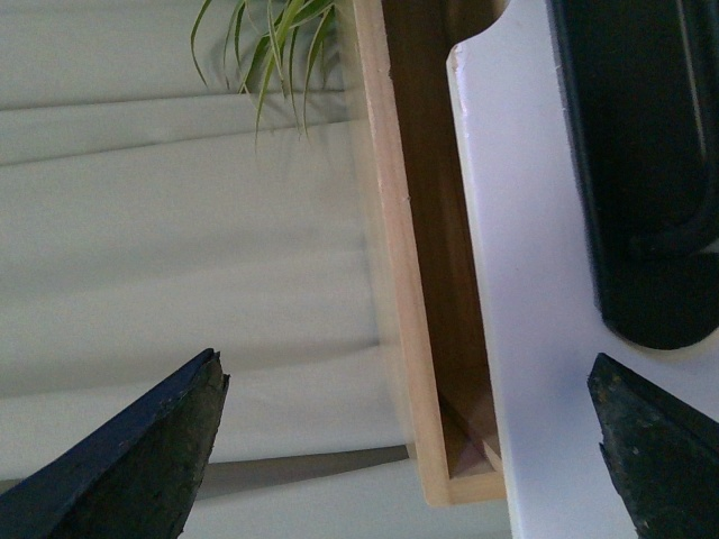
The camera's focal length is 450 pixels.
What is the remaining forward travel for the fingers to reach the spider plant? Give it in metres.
0.385 m
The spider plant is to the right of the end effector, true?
no
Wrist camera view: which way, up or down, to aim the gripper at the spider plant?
up
